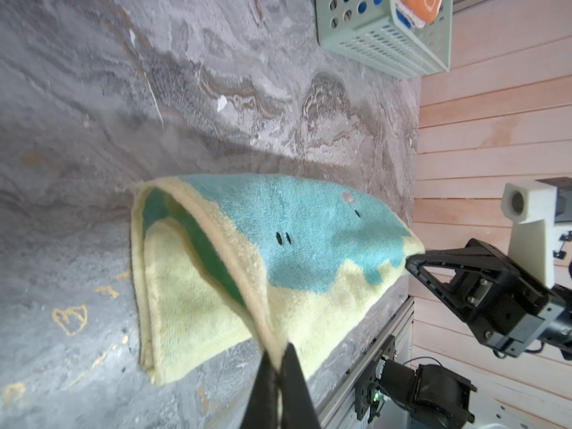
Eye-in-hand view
Measured from the camera, the closer of the spot at pixel 223,129 and the spot at pixel 470,119 is the spot at pixel 223,129.
Along the camera's viewing axis, the spot at pixel 357,50 is 29.3 cm out.
The distance from the camera to the spot at pixel 93,246 is 12.5 cm.
The 3D distance between the spot at pixel 357,50 and the spot at pixel 93,246 comes to 32.0 cm.
The estimated distance from the spot at pixel 113,68 to the spot at pixel 498,215 is 79.1 cm.
Taking depth into account, the spot at pixel 242,228 and the spot at pixel 223,129 are 9.1 cm apart.
The camera is separated from the spot at pixel 242,228 by 13.0 cm.
Weighing the spot at pixel 113,68 against the spot at pixel 498,215 for camera distance, the nearer is the spot at pixel 113,68.
